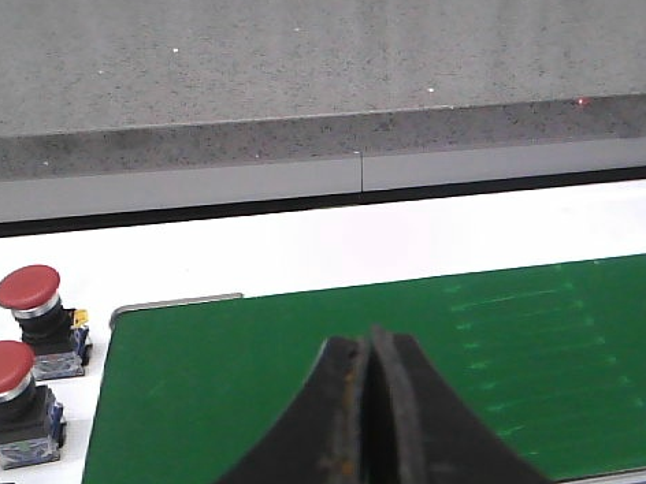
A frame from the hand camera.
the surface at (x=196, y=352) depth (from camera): 389 mm
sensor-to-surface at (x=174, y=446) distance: 342 mm
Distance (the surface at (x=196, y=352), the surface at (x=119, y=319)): 56 mm
